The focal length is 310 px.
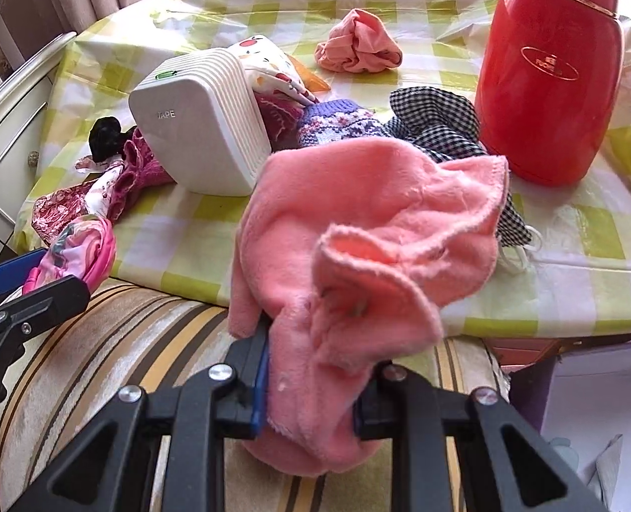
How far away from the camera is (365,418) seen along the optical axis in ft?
0.233

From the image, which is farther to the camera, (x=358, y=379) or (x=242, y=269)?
(x=242, y=269)

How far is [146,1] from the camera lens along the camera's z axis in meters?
0.405

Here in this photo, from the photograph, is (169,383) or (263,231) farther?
(169,383)

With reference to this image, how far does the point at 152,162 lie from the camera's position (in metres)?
0.272

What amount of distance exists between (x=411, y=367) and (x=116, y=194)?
293 millimetres

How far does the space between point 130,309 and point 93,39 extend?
0.499 metres

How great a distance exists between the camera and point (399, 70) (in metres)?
0.338

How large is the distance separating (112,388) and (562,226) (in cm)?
32.7

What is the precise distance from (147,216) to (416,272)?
274 millimetres

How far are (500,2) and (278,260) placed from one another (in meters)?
0.258

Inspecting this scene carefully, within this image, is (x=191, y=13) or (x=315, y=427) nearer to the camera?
(x=315, y=427)

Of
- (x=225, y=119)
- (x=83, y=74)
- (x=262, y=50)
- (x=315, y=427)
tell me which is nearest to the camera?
(x=315, y=427)

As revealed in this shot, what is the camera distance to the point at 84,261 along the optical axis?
0.389 feet

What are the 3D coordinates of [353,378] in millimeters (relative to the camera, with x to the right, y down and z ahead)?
(10, 33, 77)

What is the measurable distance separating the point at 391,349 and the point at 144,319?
0.549 ft

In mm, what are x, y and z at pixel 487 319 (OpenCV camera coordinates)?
(110, 42, 172)

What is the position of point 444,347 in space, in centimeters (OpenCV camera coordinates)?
(7.8, 5.7, 16.9)

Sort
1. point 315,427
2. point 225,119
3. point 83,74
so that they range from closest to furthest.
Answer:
1. point 315,427
2. point 225,119
3. point 83,74

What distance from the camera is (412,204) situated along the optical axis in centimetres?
8.9

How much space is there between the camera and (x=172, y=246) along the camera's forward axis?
0.242 metres

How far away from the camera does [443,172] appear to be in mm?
88

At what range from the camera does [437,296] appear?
0.078 metres
